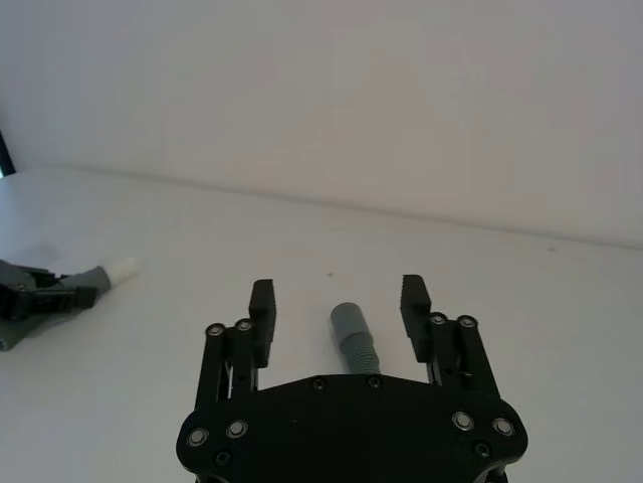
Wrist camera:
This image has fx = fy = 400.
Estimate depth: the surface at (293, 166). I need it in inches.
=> 21.6 in.
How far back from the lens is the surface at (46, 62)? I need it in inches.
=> 23.9 in.
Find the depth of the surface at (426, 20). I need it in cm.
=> 40.8 cm.
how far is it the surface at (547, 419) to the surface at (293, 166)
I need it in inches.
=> 16.1 in.
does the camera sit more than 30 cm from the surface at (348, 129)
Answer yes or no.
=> Yes.
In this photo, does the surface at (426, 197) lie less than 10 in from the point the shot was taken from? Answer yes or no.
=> No.
